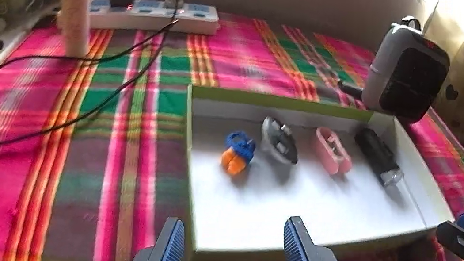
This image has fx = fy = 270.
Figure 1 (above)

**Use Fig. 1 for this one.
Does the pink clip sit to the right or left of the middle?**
right

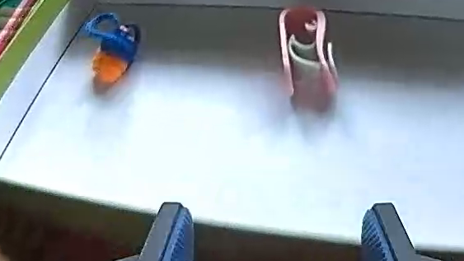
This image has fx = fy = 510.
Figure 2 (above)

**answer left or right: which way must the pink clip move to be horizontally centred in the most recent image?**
left

